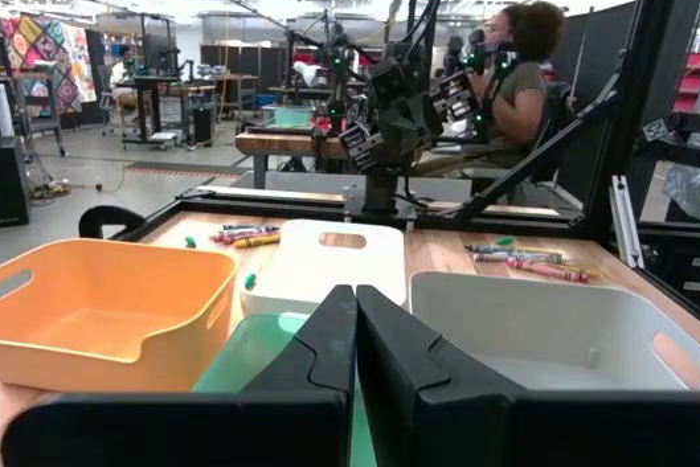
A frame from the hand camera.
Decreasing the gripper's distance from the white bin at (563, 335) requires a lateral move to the right.
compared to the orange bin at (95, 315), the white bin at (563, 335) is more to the right in this shot.
